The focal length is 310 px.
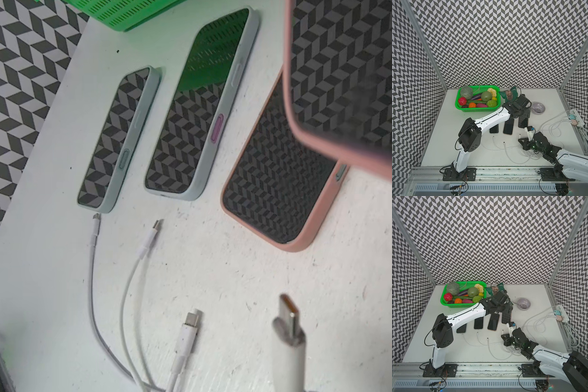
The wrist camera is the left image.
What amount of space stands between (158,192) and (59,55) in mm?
505

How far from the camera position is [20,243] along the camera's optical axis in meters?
0.49

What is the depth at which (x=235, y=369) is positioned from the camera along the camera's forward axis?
0.16m

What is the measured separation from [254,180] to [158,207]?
107 millimetres

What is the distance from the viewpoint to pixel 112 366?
239mm

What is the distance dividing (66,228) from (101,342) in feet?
0.55

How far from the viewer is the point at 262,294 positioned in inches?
6.37

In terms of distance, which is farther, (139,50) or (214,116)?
(139,50)

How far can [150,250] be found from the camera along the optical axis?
254 mm

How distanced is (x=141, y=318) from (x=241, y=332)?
95 millimetres

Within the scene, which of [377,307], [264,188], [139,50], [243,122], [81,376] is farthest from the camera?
[139,50]

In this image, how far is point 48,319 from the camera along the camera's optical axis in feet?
1.12

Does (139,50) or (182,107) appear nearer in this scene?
(182,107)

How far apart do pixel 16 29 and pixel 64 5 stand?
9.7 cm

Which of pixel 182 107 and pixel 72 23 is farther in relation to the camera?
pixel 72 23

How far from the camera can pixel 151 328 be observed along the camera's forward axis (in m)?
0.22

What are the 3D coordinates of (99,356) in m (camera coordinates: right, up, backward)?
(-0.075, -0.121, -0.255)

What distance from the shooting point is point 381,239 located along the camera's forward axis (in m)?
0.12

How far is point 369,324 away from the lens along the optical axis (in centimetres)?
11.5

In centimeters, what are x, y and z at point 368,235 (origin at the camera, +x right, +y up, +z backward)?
(7.9, -1.7, -12.9)

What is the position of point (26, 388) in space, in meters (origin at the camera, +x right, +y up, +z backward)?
(-0.160, -0.175, -0.321)

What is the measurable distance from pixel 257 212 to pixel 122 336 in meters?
0.14

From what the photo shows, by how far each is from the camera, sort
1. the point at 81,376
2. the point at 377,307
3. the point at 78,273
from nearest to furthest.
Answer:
the point at 377,307, the point at 81,376, the point at 78,273
